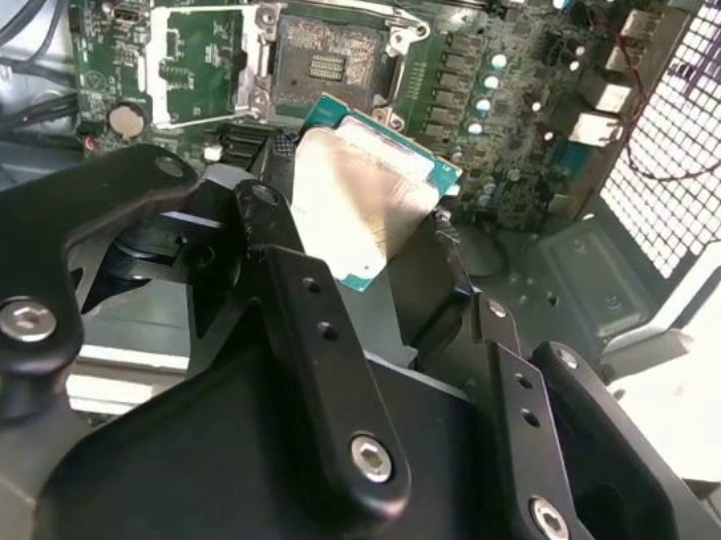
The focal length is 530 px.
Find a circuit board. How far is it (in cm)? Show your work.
Position in the image: (448, 25)
Endpoints: (79, 71), (616, 71)
Size in pixels = 616 - 79 = 537 px
Physical size ~ 29.8 cm
Distance = focal length * physical size / size in pixels = 530 * 29.8 / 537 = 29.4 cm
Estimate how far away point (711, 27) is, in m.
0.232
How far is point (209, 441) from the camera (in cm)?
6.2
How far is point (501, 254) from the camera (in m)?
0.333
